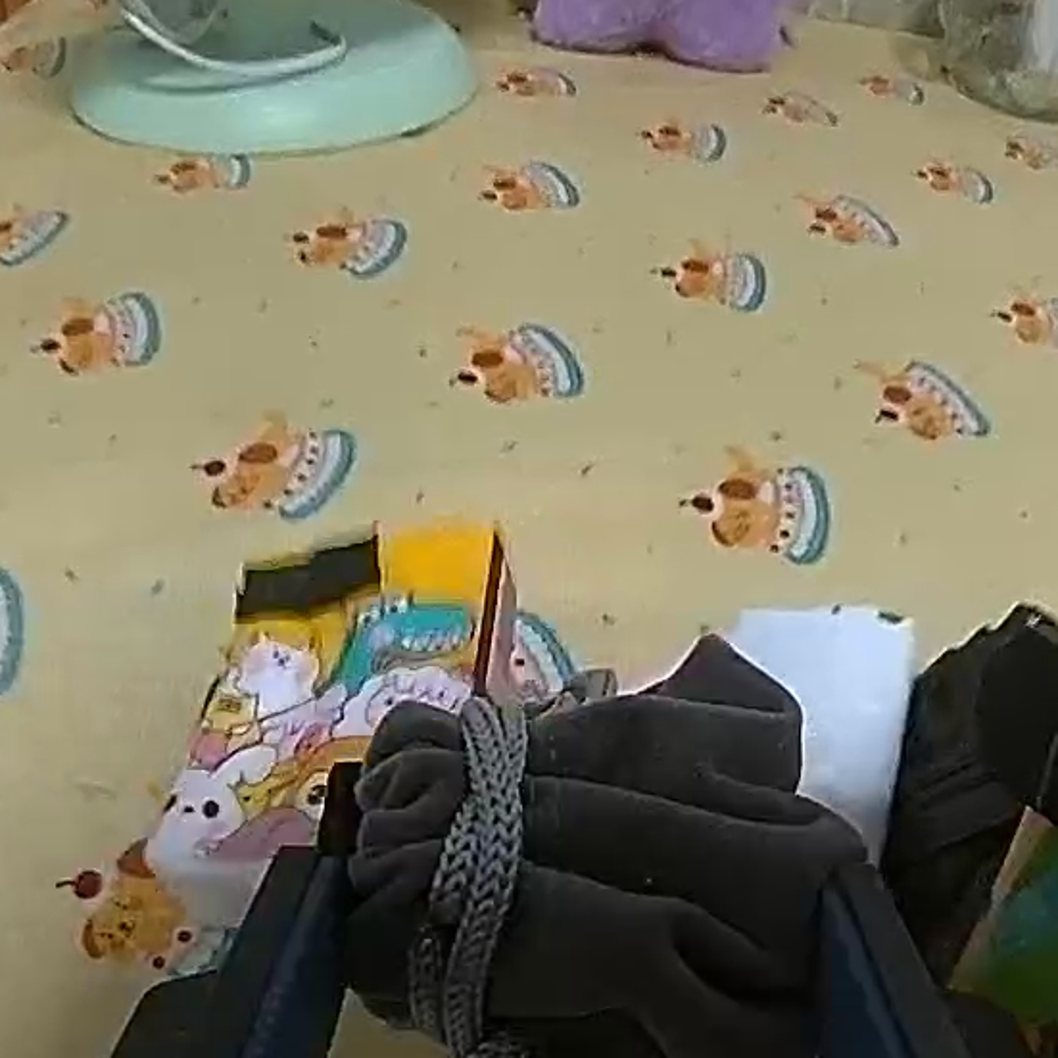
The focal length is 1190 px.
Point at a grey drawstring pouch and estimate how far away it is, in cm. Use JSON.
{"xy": [580, 889], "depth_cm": 11.4}
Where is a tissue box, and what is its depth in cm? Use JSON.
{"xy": [379, 621], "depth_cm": 20.8}
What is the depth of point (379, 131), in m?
0.429
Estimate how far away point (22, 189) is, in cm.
37.8
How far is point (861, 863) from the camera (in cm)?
11.7
